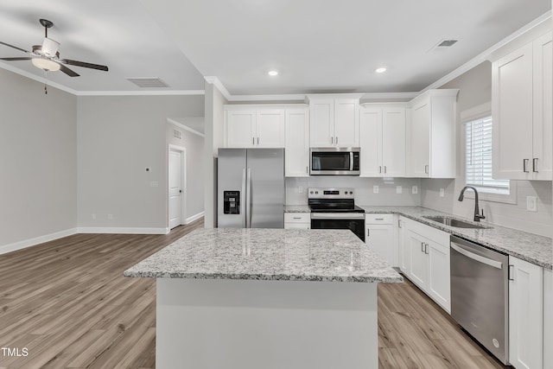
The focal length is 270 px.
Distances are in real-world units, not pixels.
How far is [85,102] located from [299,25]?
5.36 m

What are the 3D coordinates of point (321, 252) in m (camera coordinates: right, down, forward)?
(0.27, 0.41, 1.60)

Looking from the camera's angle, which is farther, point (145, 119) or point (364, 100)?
point (145, 119)

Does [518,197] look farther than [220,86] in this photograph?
No

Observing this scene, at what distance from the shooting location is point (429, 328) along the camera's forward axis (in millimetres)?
2311

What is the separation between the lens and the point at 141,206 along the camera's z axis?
5.69 metres

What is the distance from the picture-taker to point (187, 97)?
5.48 metres

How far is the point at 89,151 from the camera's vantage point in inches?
222

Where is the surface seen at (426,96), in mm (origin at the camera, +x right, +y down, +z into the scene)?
(1914, -1125, 3385)

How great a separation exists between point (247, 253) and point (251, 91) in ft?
10.5

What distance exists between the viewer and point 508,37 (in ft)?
8.22

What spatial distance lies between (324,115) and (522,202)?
8.05 feet

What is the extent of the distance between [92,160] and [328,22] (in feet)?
18.3

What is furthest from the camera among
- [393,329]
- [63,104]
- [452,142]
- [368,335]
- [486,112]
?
[63,104]

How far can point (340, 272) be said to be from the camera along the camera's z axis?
126cm

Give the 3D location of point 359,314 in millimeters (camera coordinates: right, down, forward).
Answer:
(428, 677, 1376)

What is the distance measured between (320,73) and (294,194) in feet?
6.06

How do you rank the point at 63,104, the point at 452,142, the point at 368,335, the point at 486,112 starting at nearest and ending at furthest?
the point at 368,335, the point at 486,112, the point at 452,142, the point at 63,104

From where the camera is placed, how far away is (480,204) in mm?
2822

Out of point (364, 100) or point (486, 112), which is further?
point (364, 100)

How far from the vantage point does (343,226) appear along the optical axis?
358 cm

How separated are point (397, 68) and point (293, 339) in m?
3.25

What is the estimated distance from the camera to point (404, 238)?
11.1ft
